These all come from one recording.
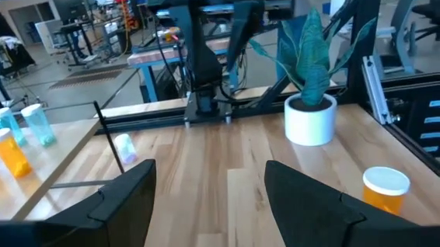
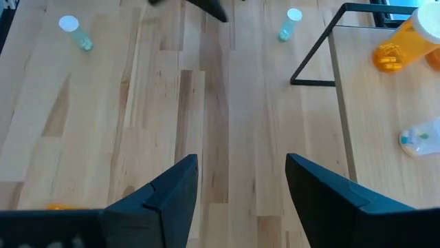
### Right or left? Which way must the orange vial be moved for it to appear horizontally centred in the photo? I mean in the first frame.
right

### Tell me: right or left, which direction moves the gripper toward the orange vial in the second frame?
right

